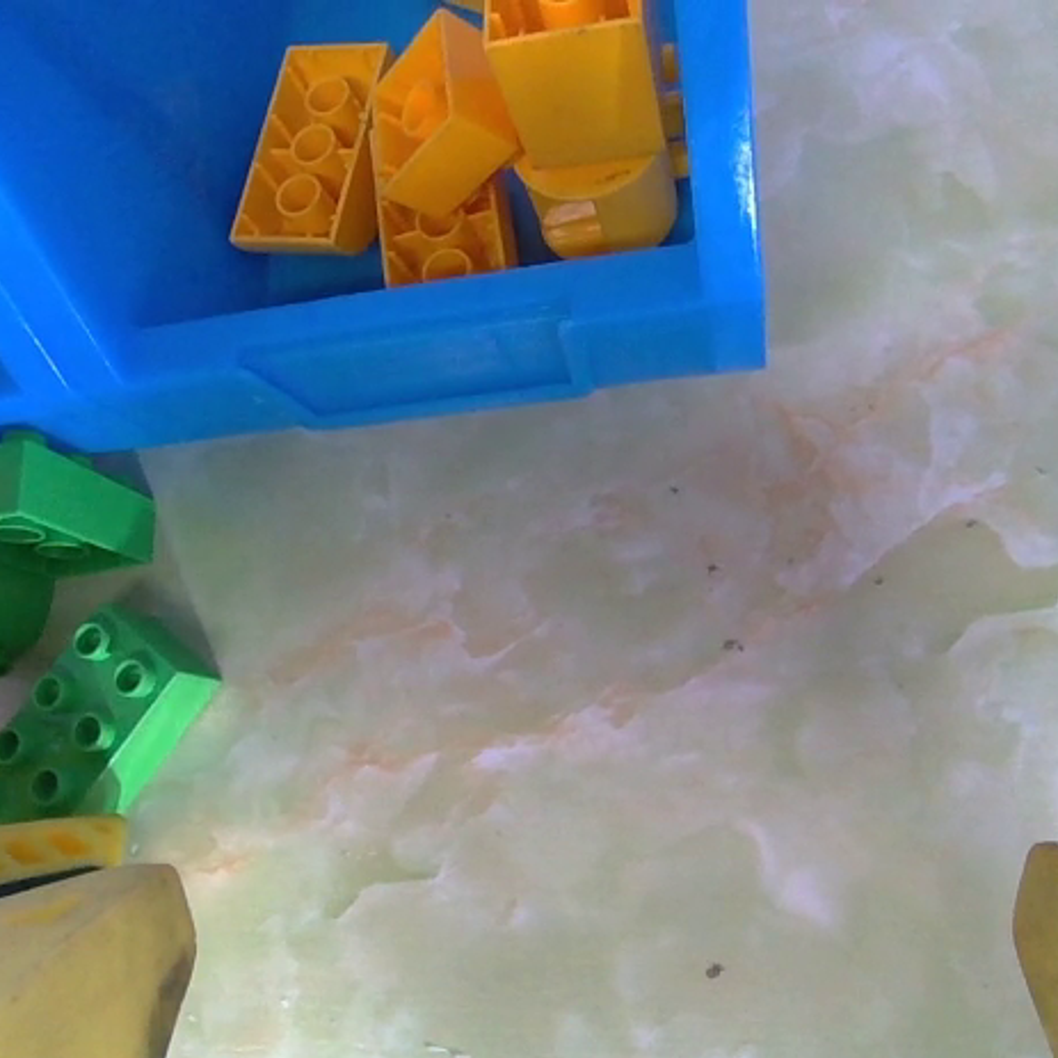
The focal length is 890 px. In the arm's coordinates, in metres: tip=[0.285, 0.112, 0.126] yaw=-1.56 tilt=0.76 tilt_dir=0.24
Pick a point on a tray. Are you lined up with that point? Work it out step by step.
Tray: at (442, 366)
Where the gripper would land if lowered vertically: (709, 857)
Error right in the image ~ -0.048 m
Error up in the image ~ 0.107 m
Image right, in the arm's axes = (cos(yaw), sin(yaw)) = (cos(-1.56), sin(-1.56)) = (0.011, -1.000)
Image up, in the arm's axes = (-sin(yaw), cos(yaw)) = (1.000, 0.011)
Move = error right * image right + error up * image up = -0.048 * (0.011, -1.000) + 0.107 * (1.000, 0.011) = (0.106, 0.049) m
Goal = tip + move = (0.285, 0.112) + (0.106, 0.049) = (0.391, 0.161) m
Distance to move = sqrt(0.106**2 + 0.049**2) = 0.117 m
Lined up (within 0.02 m)? 0.117 >= 0.02, so no
